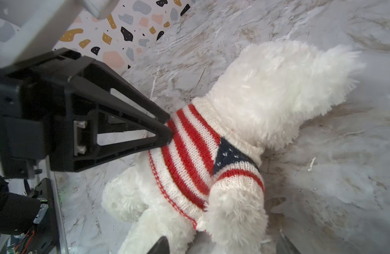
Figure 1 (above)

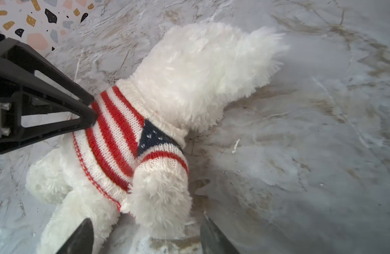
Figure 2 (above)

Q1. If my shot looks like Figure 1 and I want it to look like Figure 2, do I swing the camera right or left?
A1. right

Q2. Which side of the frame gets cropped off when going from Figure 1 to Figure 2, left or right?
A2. left

